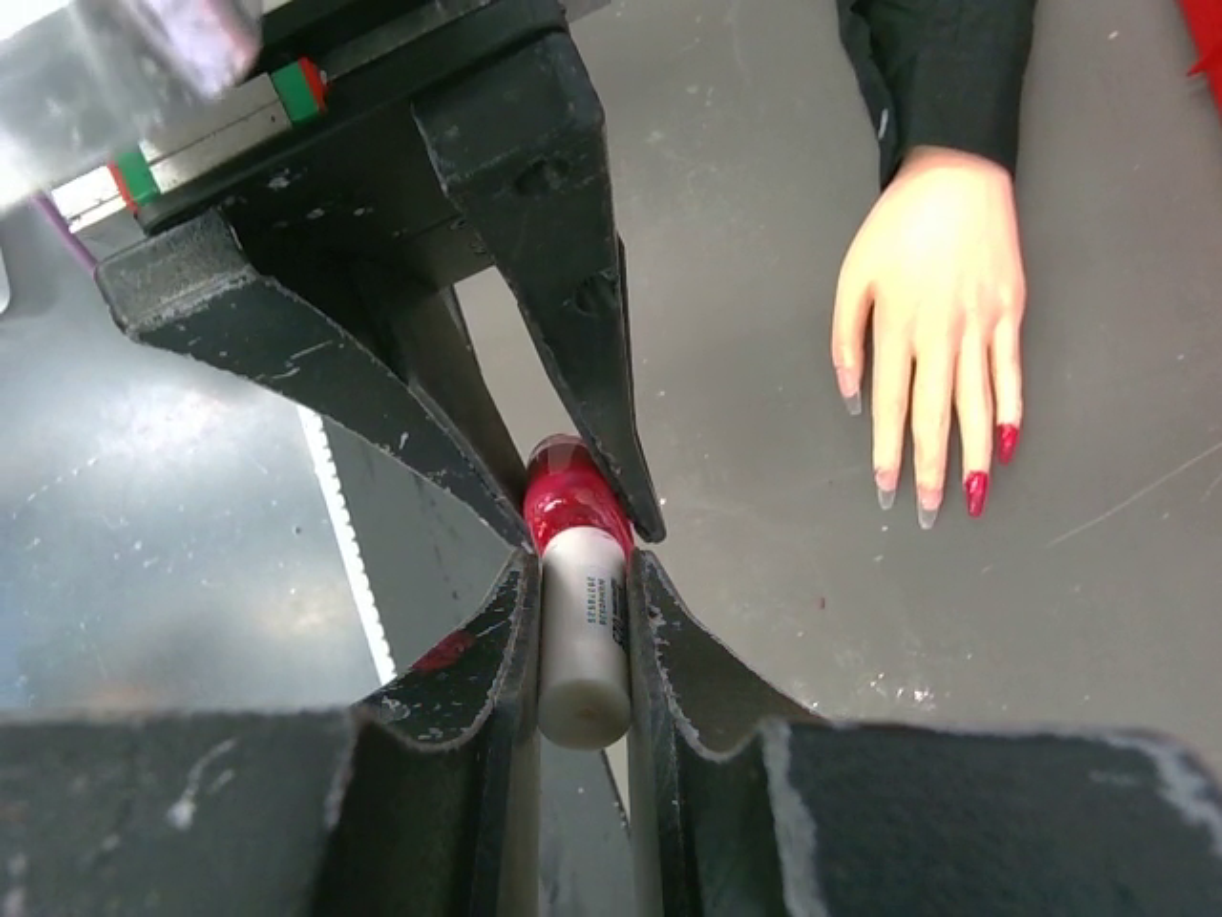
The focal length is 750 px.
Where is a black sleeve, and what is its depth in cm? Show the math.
Position in the image: (940, 65)
Edge pixels: (862, 92), (1020, 92)
Span in pixels = 1020 - 862 = 158 px
Real span ≈ 7.3 cm
Depth = focal length · real span / span in pixels = 750 · 7.3 / 158 = 34.7 cm
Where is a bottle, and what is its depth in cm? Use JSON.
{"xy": [579, 526], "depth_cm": 14.7}
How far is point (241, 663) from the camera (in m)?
0.51
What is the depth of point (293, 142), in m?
0.09
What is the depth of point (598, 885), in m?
0.44
